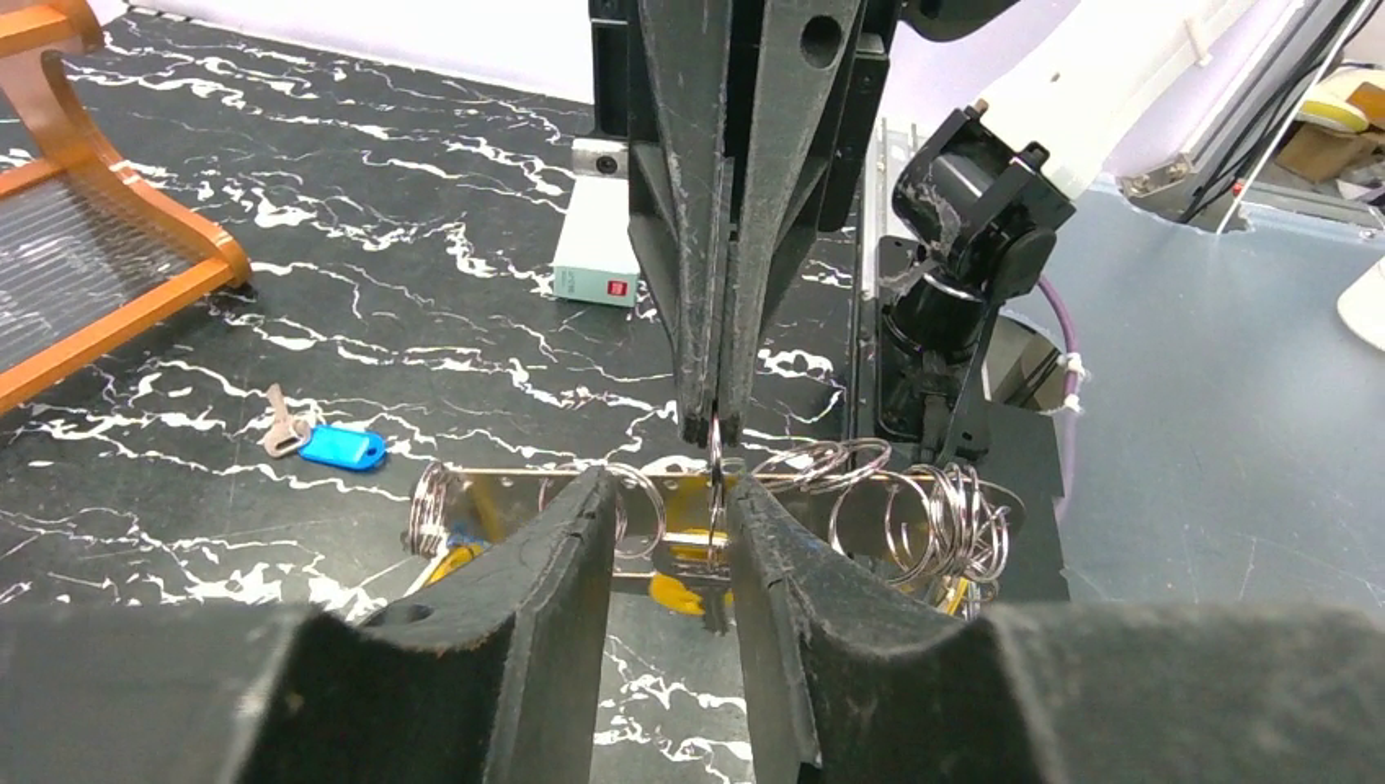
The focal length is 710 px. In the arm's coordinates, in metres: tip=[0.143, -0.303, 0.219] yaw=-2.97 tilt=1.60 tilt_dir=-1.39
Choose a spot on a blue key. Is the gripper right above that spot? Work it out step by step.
Blue key: at (338, 448)
Where the gripper would land: (617, 752)
Gap right in the image ≈ -0.160 m
Gap up in the image ≈ 0.144 m
Image right, in the arm's axes = (cos(yaw), sin(yaw)) = (cos(-2.97), sin(-2.97)) = (-0.985, -0.171)
Image up, in the arm's axes = (-sin(yaw), cos(yaw)) = (0.171, -0.985)
Move = gap right · image right + gap up · image up = -0.160 · (-0.985, -0.171) + 0.144 · (0.171, -0.985) = (0.182, -0.114) m
Goal = tip + move = (0.143, -0.303) + (0.182, -0.114) = (0.325, -0.417) m
Length of the move = √(0.182² + (-0.114)²) = 0.215 m
Lined up (within 0.02 m)? 0.215 ≥ 0.02, so no
